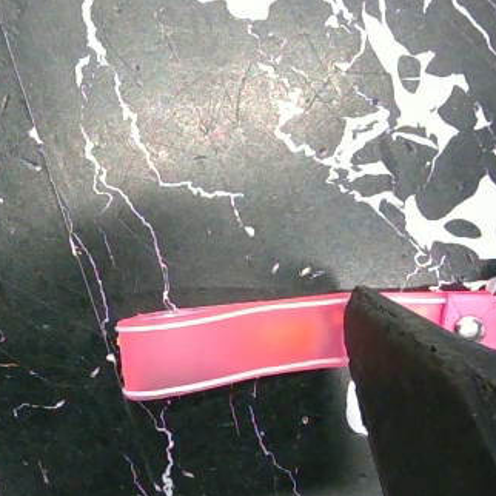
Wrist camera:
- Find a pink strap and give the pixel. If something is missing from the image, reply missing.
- <258, 342>
